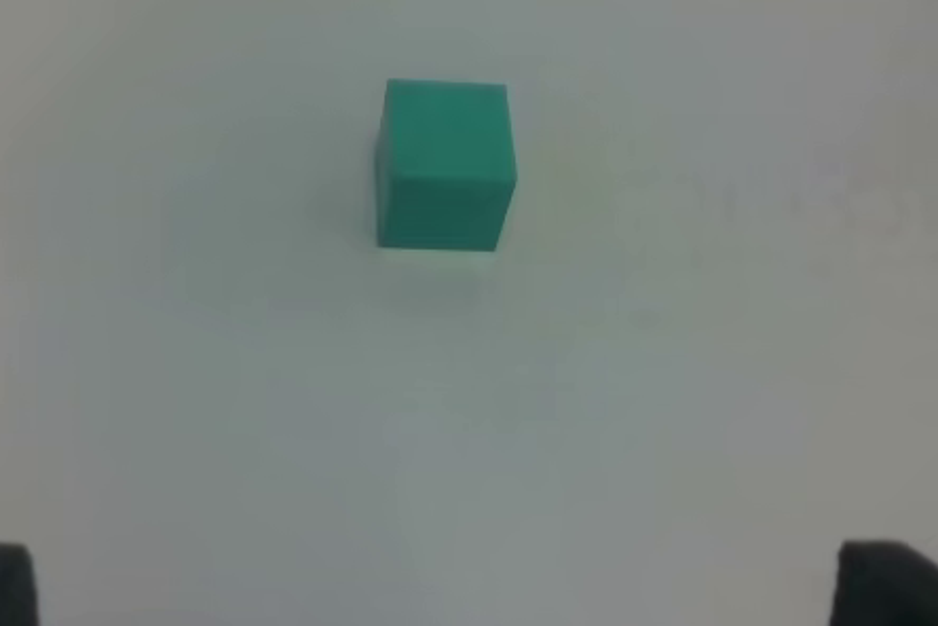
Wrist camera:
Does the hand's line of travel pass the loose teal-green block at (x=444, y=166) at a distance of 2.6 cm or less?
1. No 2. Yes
1.
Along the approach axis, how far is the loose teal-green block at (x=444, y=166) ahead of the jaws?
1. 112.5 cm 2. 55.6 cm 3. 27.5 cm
3.
